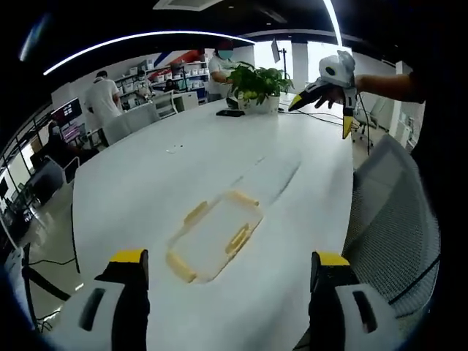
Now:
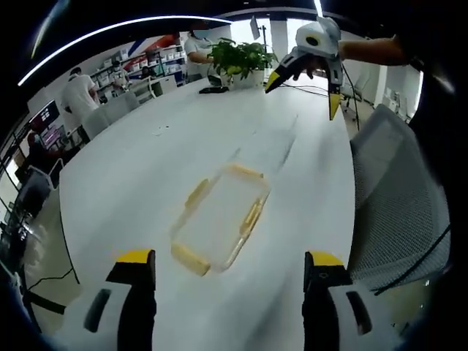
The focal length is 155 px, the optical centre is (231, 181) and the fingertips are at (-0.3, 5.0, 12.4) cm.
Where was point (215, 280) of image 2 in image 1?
[200, 289]
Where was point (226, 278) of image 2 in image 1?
[210, 288]
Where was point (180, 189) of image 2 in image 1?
[183, 205]
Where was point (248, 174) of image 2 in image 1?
[244, 201]
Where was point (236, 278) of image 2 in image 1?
[219, 289]
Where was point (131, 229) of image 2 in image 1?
[134, 233]
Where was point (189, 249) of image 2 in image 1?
[180, 258]
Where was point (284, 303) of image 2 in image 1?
[262, 314]
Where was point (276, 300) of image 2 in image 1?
[255, 312]
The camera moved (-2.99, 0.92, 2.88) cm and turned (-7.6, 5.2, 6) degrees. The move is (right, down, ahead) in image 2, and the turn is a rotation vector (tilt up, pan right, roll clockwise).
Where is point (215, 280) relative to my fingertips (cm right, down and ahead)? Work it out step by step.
In image 1: (200, 289)
Lens distortion: too large to triangulate
Depth by eye ≈ 17.7 cm
Right of the camera ≈ -2.2 cm
Down from the camera ≈ 13.3 cm
Offset = (right, down, depth) - fingertips = (-2.2, 13.3, 17.7) - (-0.3, 5.0, 12.4) = (-1.9, 8.3, 5.3) cm
Between the fingers? no
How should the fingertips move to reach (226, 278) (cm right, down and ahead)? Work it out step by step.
In image 1: (210, 288)
Lens distortion: too large to triangulate
Depth by eye ≈ 17.7 cm
Right of the camera ≈ -0.7 cm
Down from the camera ≈ 13.0 cm
Offset = (right, down, depth) - fingertips = (-0.7, 13.0, 17.7) - (-0.3, 5.0, 12.4) = (-0.4, 8.0, 5.3) cm
Between the fingers? no
